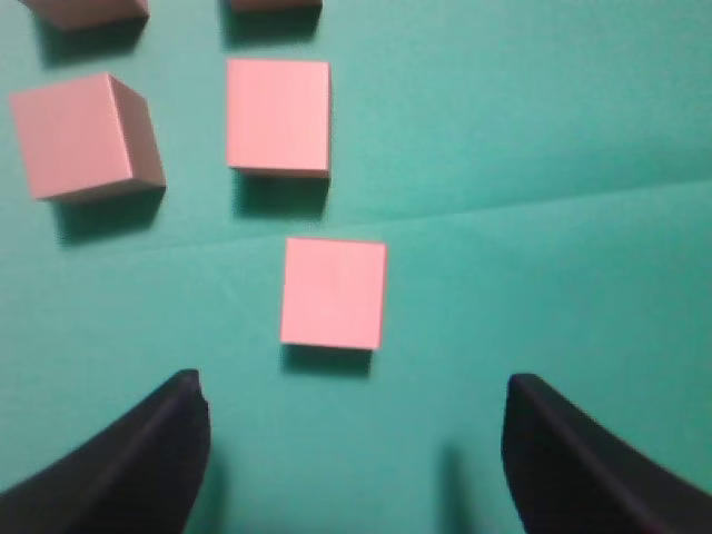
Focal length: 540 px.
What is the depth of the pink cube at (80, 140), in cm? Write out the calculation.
Real span ≈ 3.9 cm
Edge pixels: (22, 154), (151, 125)
Apparent span = √((151 − 22)² + (154 − 125)²) = 132 px
Distance from the camera = focal length × real span ÷ apparent span = 540 × 3.9 ÷ 132 = 16.0 cm
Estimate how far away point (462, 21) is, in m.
0.187
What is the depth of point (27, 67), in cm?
18.4
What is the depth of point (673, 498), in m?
0.073
